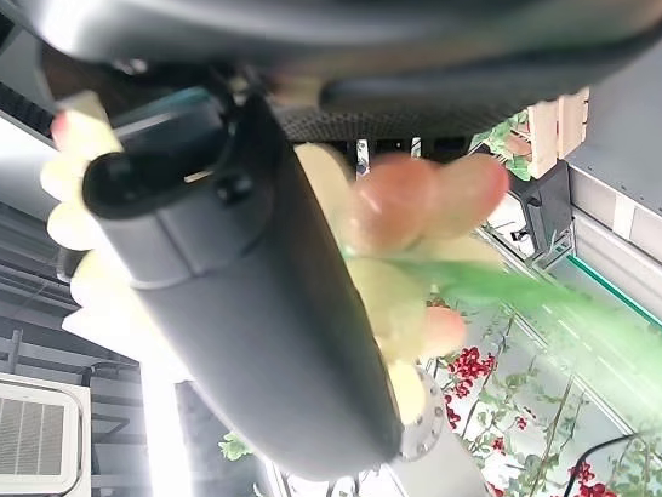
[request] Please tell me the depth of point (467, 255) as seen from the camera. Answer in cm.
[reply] 10.2 cm or so.
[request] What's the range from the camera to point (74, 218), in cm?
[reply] 10.3 cm, roughly.
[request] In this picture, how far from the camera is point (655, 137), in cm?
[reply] The depth is 62.1 cm.
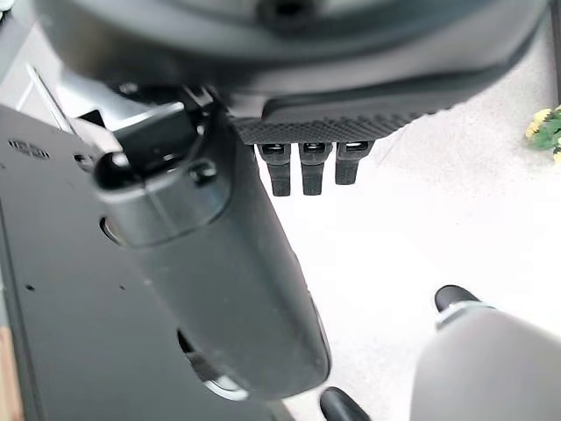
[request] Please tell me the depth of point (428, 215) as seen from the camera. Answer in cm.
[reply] 52.5 cm or so.
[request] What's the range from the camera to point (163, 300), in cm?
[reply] 6.7 cm, roughly.
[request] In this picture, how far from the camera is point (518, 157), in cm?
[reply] The depth is 47.6 cm.
